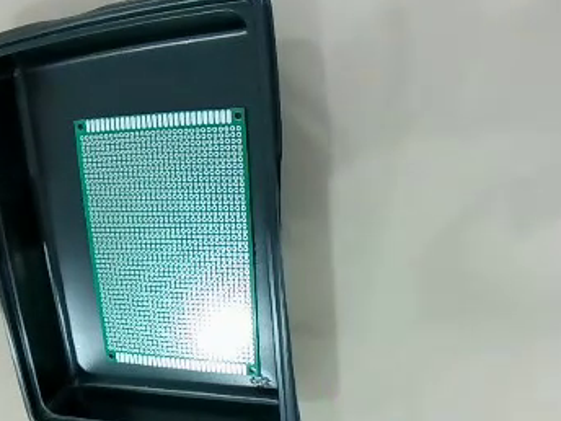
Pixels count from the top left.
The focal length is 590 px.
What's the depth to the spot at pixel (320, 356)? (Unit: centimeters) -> 25.3 centimetres
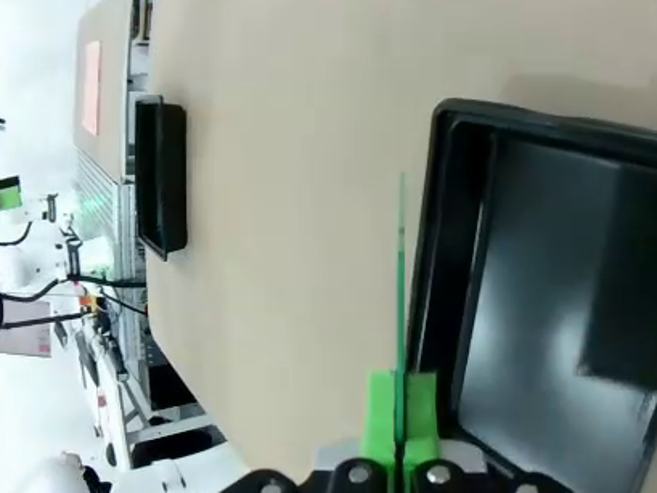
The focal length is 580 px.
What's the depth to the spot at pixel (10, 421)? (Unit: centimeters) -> 288.9 centimetres
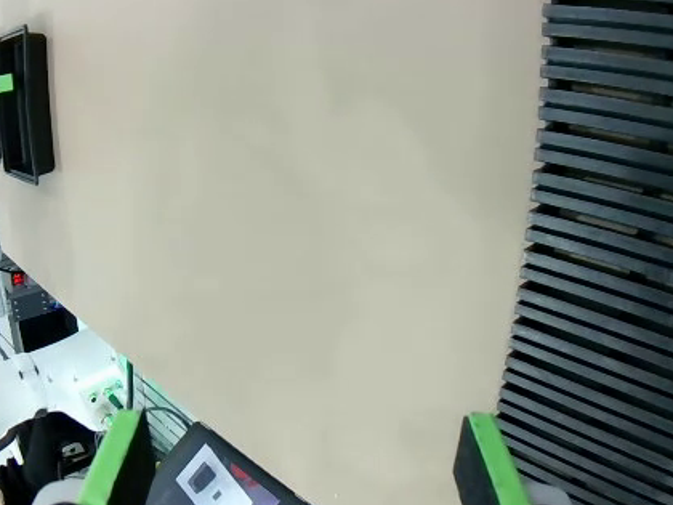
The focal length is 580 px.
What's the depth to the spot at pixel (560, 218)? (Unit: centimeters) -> 20.8 centimetres
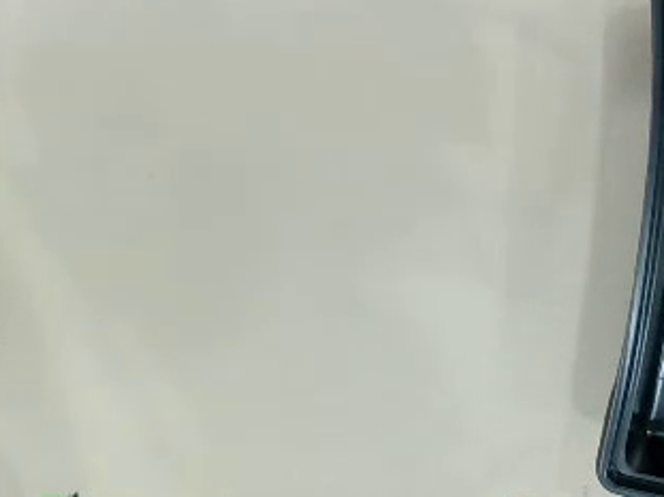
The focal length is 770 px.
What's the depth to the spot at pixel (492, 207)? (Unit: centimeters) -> 29.0 centimetres
